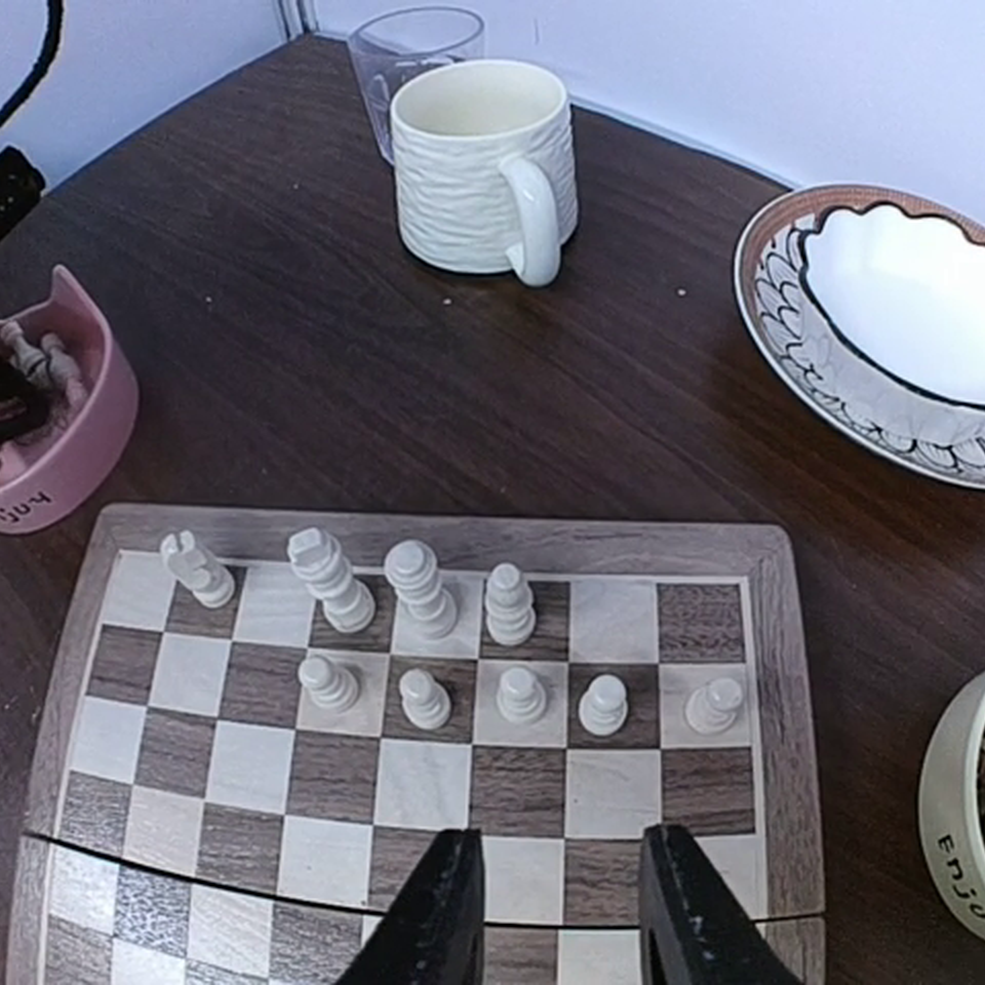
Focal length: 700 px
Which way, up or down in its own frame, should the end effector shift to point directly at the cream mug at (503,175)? up
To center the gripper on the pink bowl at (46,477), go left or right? left
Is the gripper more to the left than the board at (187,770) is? no
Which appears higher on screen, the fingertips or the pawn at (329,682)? the pawn at (329,682)
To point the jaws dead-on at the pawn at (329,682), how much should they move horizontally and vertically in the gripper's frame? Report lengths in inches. left 3.0 inches, down 2.3 inches
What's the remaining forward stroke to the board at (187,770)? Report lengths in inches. 3.4 inches
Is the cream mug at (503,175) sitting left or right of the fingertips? left
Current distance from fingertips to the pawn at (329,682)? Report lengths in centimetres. 14.7 centimetres
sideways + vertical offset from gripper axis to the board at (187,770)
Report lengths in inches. left 5.1 inches, down 3.4 inches
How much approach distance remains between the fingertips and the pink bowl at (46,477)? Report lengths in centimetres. 17.7 centimetres
